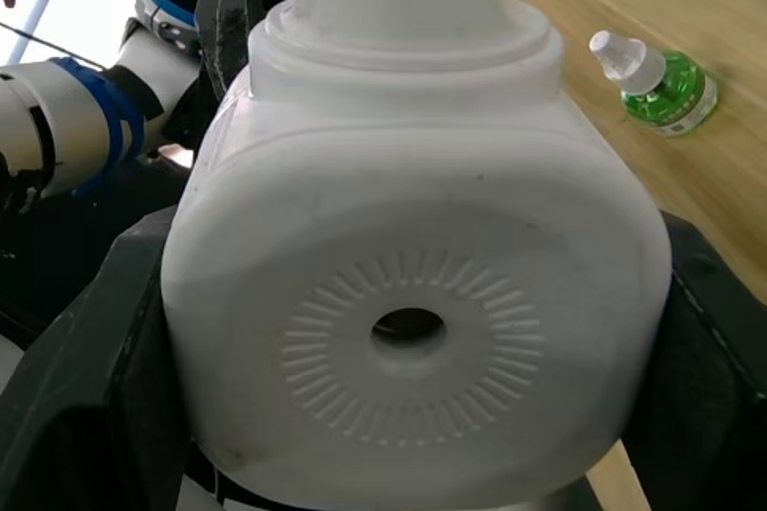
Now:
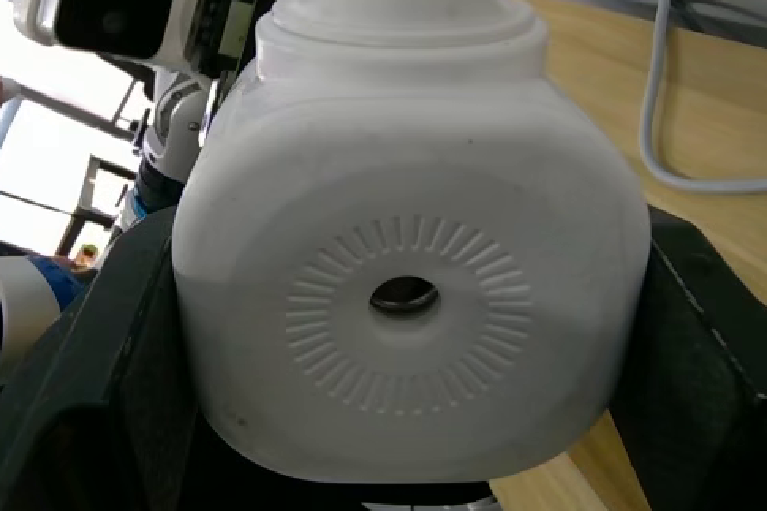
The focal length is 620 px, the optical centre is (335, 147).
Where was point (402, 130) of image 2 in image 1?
moved
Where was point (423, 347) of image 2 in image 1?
moved
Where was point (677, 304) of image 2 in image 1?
on the gripper
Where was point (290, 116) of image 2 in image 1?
moved
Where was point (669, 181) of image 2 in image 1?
out of view
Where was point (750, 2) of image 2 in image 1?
out of view
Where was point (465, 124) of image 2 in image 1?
moved
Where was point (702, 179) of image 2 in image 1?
out of view
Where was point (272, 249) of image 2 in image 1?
moved
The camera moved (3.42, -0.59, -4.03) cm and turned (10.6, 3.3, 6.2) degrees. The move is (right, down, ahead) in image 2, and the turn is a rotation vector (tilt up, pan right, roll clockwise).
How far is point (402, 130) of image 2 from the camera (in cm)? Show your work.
In image 1: it moved, so can't triangulate
Depth: about 6.5 cm
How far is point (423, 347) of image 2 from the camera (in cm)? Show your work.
In image 1: it moved, so can't triangulate
Depth: about 7.7 cm
